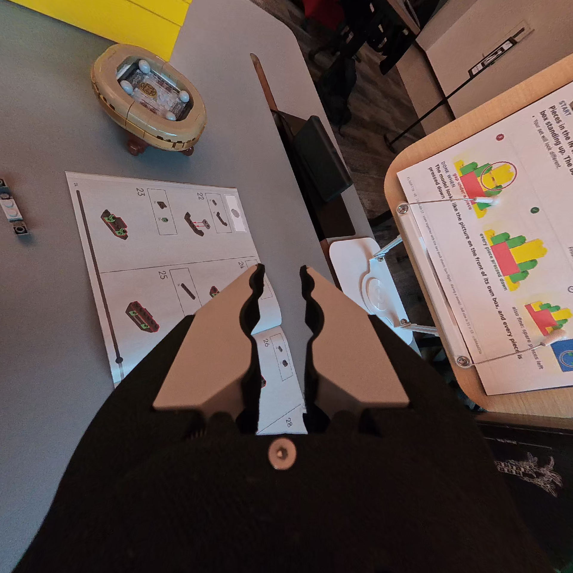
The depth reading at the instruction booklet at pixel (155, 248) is 24.5 cm.
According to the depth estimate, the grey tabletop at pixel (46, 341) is 18.1 cm from the camera.
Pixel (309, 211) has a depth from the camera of 42.9 cm.
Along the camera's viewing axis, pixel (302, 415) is 29.0 cm out.
